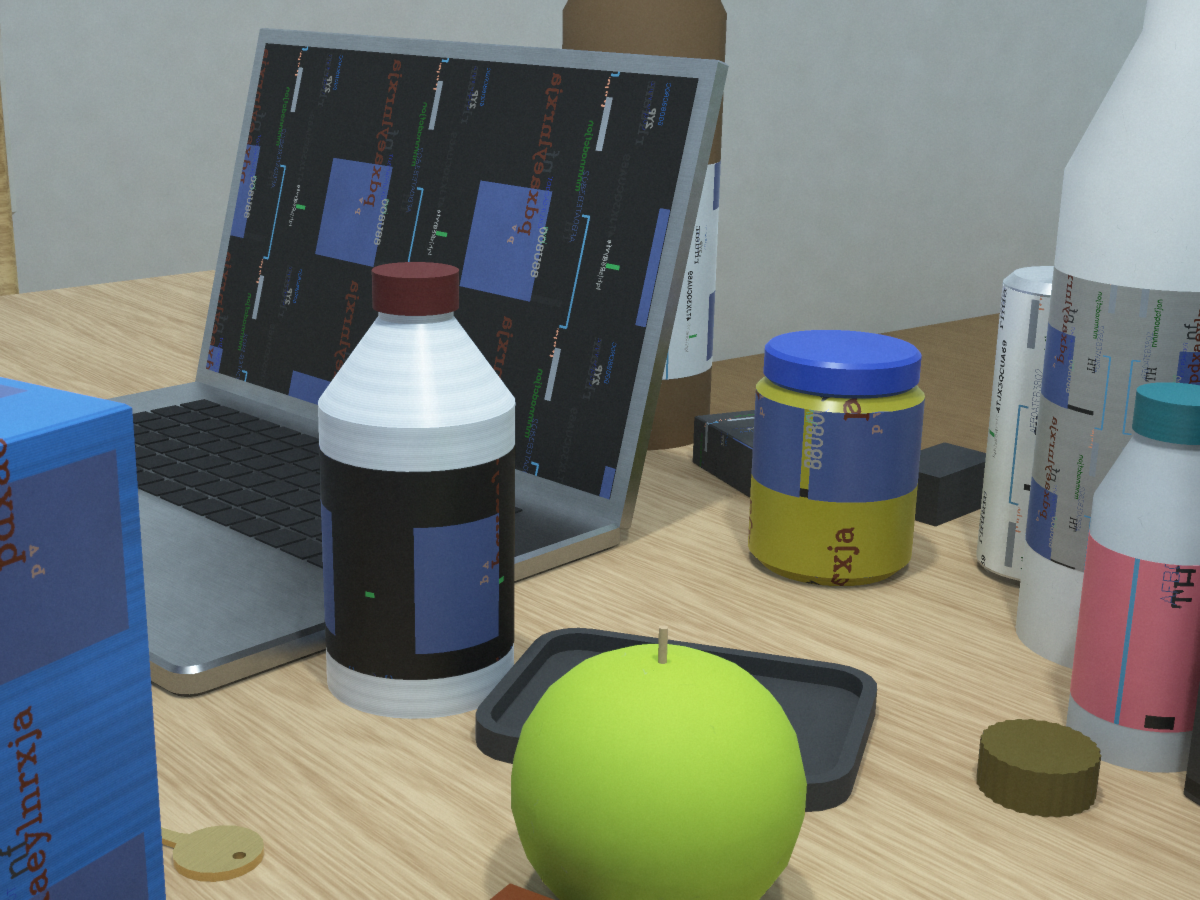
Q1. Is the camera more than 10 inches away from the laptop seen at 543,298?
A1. Yes

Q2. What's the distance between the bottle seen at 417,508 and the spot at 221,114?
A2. 98.6 inches

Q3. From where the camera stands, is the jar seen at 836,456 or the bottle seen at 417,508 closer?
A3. The bottle

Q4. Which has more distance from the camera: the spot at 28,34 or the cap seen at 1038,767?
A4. The spot at 28,34

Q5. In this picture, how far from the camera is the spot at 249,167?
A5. 36.4 inches

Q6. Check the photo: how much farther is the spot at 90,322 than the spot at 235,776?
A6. 24.8 inches

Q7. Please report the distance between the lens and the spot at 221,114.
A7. 113.1 inches

